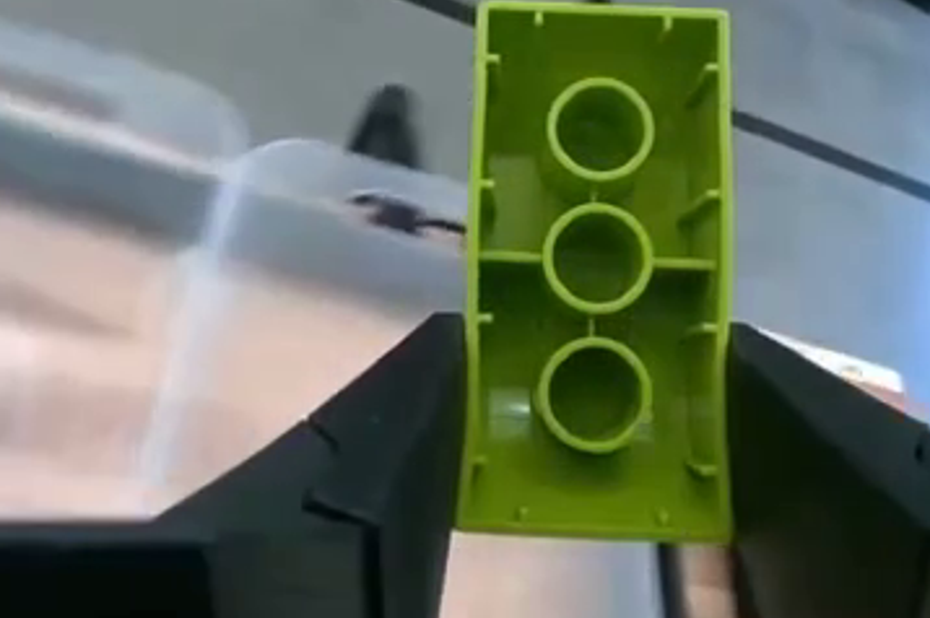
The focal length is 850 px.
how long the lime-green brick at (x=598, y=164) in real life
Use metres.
0.065 metres
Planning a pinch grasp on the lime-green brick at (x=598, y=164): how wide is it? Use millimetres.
32 millimetres
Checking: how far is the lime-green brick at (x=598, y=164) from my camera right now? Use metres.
0.114 metres
